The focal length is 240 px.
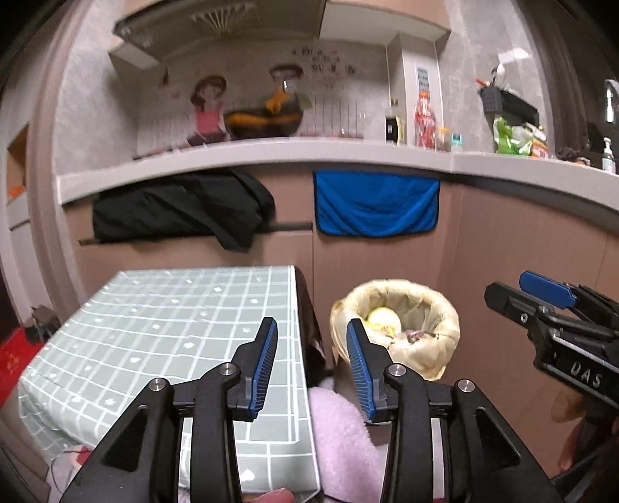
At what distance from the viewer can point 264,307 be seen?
462 mm

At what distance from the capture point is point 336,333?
1.402 ft

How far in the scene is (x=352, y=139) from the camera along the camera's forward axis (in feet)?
3.412

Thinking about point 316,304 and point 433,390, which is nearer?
point 433,390

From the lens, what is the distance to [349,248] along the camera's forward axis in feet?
2.106

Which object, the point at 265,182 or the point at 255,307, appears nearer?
the point at 255,307

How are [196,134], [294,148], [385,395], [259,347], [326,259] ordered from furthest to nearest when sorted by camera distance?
[196,134], [326,259], [294,148], [259,347], [385,395]

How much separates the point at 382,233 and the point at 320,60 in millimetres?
972

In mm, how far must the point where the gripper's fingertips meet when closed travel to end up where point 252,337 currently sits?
281

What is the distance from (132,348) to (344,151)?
617 millimetres

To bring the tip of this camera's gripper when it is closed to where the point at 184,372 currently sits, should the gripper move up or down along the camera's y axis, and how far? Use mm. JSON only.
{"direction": "down", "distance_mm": 129}

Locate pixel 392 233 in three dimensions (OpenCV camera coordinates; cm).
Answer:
(22.6, -7.6, 62.3)

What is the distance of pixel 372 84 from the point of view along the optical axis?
3.047 ft

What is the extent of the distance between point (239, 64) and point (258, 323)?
122.0 centimetres

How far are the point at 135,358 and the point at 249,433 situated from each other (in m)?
0.241

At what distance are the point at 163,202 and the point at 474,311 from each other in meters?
0.883

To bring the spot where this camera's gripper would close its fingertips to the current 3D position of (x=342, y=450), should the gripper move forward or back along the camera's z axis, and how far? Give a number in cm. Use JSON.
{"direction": "forward", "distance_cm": 12.8}

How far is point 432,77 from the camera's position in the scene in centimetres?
74.9

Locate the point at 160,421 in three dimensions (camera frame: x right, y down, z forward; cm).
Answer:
(-4.5, 4.8, 4.9)

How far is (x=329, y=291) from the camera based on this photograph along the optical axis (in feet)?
2.250

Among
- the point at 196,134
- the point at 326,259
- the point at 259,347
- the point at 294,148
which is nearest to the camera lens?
the point at 259,347

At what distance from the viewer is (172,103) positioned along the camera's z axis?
890 millimetres

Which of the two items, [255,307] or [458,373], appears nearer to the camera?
[255,307]

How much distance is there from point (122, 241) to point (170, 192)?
26.2cm

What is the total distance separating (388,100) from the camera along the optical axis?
96.4cm

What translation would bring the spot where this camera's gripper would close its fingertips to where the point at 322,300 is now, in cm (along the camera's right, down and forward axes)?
(3.6, 7.8, 56.5)

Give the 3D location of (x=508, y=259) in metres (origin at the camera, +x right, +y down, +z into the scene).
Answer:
(0.438, -0.006, 0.393)
